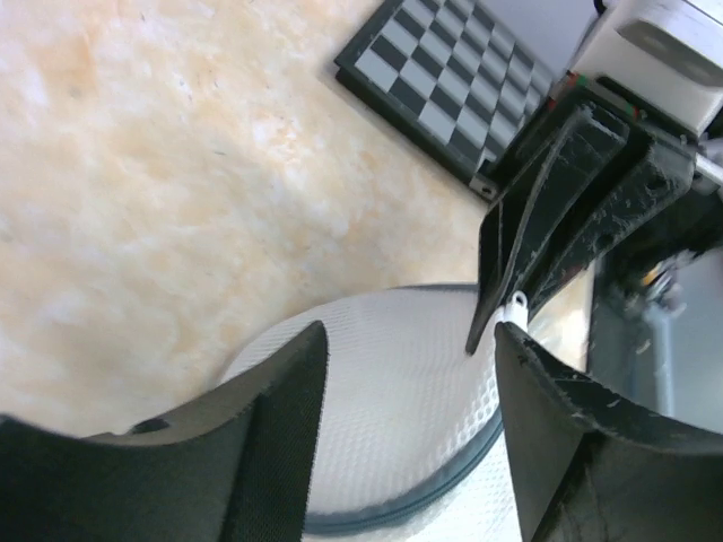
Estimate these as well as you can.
The range from the camera to point (653, 270) is 55 cm.
Point (6, 107) appears at a camera distance of 28 cm.
The straight-line distance between point (139, 145) and point (688, 505) is 32 cm.
Seen from the camera, point (139, 145) lies at a depth of 31 cm.
